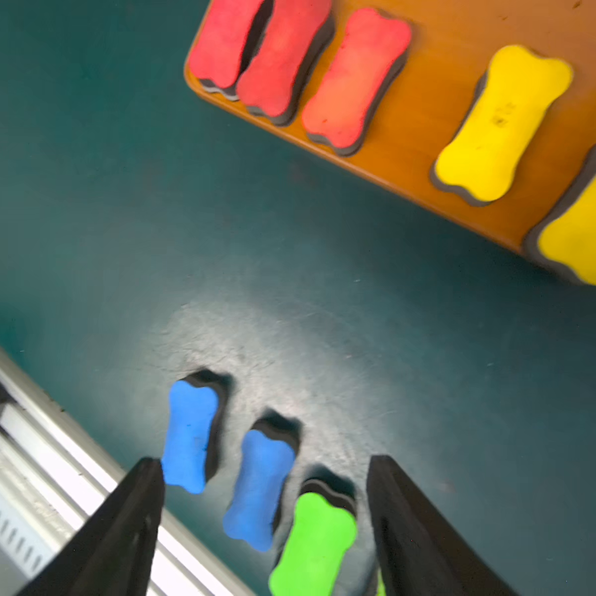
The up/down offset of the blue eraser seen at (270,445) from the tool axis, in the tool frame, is 9.1cm down.
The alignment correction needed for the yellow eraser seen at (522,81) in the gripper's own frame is 13.3cm to the right and 10.2cm up.
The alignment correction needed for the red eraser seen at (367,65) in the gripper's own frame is 5.9cm to the right and 11.1cm up.
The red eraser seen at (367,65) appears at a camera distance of 19.0cm.
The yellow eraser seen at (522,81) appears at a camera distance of 17.2cm.
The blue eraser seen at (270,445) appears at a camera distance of 21.5cm.
